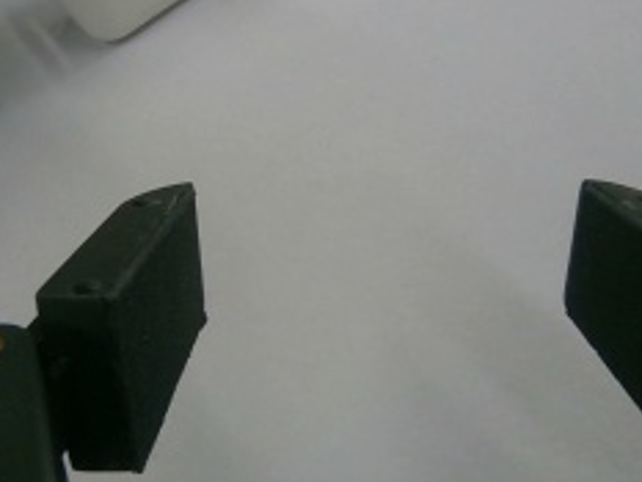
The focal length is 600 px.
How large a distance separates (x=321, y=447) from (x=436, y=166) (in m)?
0.12

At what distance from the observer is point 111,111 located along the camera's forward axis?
1.076ft

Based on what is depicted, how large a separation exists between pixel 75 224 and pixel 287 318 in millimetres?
127

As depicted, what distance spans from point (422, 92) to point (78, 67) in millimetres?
223

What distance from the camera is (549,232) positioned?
20.0 cm

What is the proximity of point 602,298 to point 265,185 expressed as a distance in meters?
0.18

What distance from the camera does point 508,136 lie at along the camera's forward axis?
231 mm

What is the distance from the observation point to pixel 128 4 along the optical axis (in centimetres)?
34.9

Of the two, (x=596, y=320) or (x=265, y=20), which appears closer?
(x=596, y=320)

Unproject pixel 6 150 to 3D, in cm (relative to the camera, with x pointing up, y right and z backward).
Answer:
(5.1, -17.5, -33.9)

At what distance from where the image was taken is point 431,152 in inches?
9.37

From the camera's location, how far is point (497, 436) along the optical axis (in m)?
0.17

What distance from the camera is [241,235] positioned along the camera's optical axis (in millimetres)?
243

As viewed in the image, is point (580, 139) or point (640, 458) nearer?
point (640, 458)

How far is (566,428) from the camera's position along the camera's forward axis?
0.16m

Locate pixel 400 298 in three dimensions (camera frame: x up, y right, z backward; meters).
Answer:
(-0.020, 0.027, -0.203)

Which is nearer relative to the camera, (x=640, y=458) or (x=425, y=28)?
(x=640, y=458)

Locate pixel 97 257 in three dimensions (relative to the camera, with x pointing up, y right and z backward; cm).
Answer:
(-0.2, -3.0, -8.2)

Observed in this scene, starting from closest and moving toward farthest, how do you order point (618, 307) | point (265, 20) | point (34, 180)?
point (618, 307) < point (34, 180) < point (265, 20)

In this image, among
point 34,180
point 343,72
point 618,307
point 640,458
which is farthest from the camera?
point 34,180

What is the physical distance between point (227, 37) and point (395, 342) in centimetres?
22.0

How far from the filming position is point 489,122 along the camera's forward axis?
23.9 cm

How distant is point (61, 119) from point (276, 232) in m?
0.17
